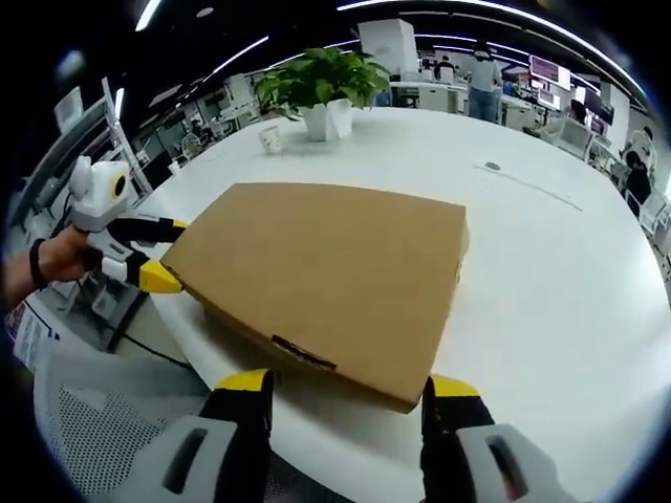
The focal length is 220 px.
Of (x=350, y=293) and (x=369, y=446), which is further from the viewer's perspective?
(x=369, y=446)

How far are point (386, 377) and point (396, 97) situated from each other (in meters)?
4.770

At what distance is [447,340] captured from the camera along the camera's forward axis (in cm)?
18.4

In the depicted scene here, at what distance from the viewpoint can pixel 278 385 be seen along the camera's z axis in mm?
183

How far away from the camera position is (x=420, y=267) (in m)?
0.114

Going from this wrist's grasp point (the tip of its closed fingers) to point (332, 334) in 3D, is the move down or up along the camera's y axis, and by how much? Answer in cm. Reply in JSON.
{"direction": "up", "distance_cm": 2.7}

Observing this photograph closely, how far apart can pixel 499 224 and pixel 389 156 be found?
293 mm

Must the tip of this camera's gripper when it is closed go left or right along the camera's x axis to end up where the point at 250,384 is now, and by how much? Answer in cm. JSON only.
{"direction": "left", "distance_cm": 5.7}

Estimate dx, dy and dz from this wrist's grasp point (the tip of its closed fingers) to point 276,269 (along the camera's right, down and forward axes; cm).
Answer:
(-5.4, -5.6, 0.3)

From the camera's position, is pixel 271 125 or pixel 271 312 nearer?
pixel 271 312

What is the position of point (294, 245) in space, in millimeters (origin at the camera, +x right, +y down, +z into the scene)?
(-34, -17, 143)

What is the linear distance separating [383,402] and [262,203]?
0.188 meters

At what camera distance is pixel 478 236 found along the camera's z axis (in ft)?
0.841

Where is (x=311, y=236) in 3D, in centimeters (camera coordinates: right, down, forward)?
(-2.2, -2.4, 14.5)

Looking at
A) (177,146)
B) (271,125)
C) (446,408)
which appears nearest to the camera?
(446,408)

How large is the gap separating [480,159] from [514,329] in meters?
0.422

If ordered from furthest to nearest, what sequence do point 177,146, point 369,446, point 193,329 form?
point 177,146
point 193,329
point 369,446

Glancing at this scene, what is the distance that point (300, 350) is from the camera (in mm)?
95

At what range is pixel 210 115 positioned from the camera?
3.999 m

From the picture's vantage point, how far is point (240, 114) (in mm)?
3856

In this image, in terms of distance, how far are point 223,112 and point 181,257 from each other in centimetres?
585.3

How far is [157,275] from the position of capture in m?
0.149

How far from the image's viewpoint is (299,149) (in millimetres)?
580

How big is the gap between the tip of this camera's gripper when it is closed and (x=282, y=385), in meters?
0.103

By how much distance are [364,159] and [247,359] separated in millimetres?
447

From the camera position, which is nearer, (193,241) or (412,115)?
(193,241)

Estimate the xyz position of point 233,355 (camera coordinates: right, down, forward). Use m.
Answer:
(-0.124, 0.093, 0.210)
